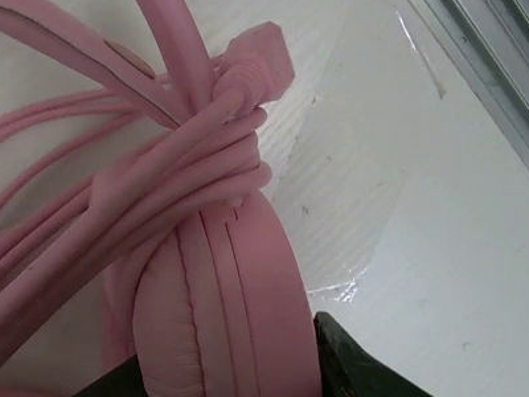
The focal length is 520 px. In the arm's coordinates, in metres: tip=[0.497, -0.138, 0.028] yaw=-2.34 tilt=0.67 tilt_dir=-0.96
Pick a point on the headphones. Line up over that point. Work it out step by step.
Headphones: at (175, 224)
Spot straight below the gripper: (249, 323)
Gap right in the image ~ -0.019 m
Gap up in the image ~ 0.036 m
Image right, in the arm's axes = (cos(yaw), sin(yaw)) = (cos(-2.34), sin(-2.34)) = (-0.696, -0.718)
Image up, in the arm's axes = (-sin(yaw), cos(yaw)) = (0.718, -0.696)
Move = gap right * image right + gap up * image up = -0.019 * (-0.696, -0.718) + 0.036 * (0.718, -0.696) = (0.039, -0.011) m
New position = tip + move = (0.497, -0.138) + (0.039, -0.011) = (0.536, -0.149) m
Distance to move = sqrt(0.039**2 + (-0.011)**2) = 0.041 m
Lined up before the move (within 0.02 m)? 0.041 >= 0.02, so no
